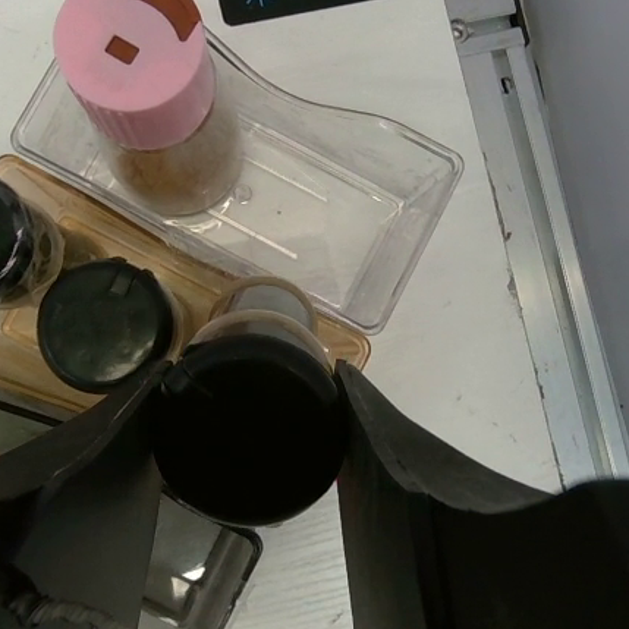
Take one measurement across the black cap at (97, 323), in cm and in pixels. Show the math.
Real size: about 4.0 cm
Endpoints: (44, 356), (160, 286)
Size in the image = sqrt((160 - 44)^2 + (356 - 286)^2) = 135 px
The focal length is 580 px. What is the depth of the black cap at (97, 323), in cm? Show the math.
Distance = focal length * real size / size in the image = 580 * 4.0 / 135 = 17.2 cm
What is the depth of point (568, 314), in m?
0.310
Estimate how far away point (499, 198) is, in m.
0.307
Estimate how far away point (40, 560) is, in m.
0.067
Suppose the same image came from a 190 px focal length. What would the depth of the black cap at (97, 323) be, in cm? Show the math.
Distance = focal length * real size / size in the image = 190 * 4.0 / 135 = 5.6 cm
